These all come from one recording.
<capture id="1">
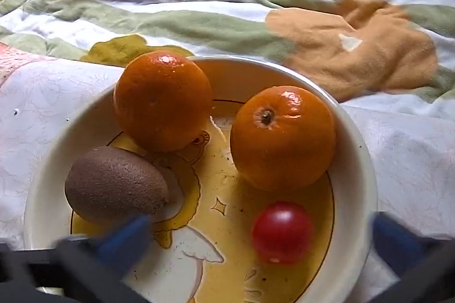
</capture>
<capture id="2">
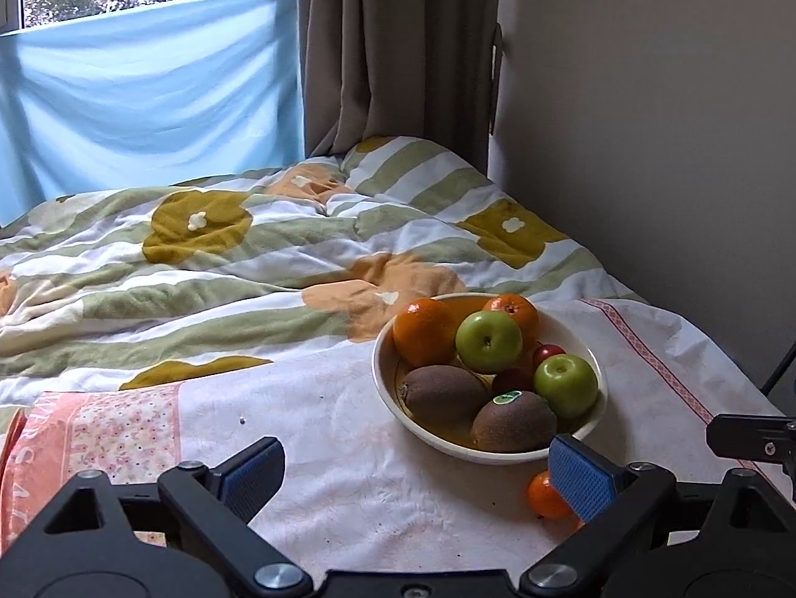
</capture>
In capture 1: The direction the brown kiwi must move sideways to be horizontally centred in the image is right.
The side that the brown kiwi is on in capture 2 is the right.
